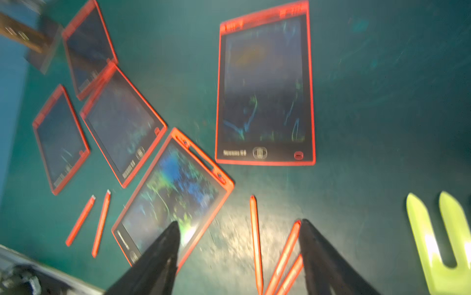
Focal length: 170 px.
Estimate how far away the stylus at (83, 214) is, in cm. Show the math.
Physical size ~ 12.1 cm
Endpoints: (66, 245), (94, 196)
Size in pixels = sqrt((94 - 66)**2 + (245 - 196)**2) = 56 px
Depth = focal length * physical size / size in pixels = 170 * 12.1 / 56 = 36.7 cm
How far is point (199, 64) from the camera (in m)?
0.303
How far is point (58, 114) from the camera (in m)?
0.433
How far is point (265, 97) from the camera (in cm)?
25.2
